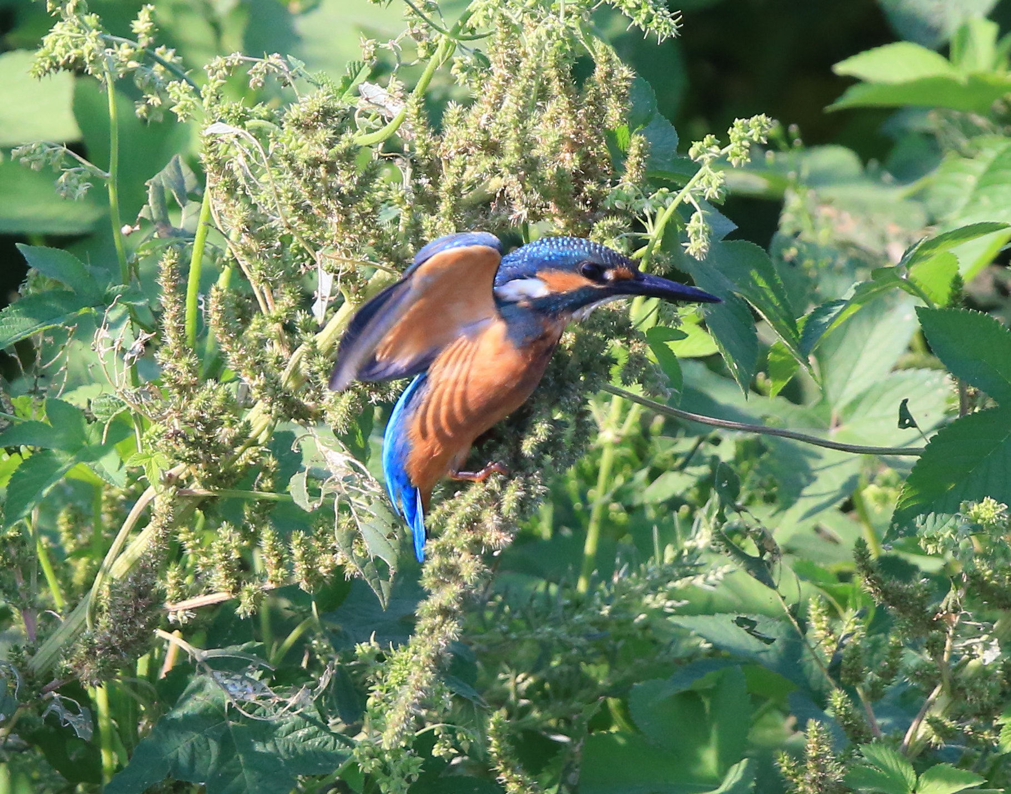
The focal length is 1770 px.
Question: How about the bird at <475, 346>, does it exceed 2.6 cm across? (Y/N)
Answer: Y

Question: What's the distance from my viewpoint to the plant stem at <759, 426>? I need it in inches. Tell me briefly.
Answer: Relative to the camera, the plant stem at <759, 426> sits at a depth of 25.9 in.

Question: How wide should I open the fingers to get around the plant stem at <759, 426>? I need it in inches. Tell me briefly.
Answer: The real width of the plant stem at <759, 426> is roughly 0.1 in.

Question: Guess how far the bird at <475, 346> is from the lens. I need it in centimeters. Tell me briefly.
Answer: The bird at <475, 346> lies at roughly 62.2 cm from the camera.

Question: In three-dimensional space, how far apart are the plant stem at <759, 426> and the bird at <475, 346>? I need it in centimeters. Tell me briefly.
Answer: Going straight from the plant stem at <759, 426> to the bird at <475, 346> covers 11.4 cm.

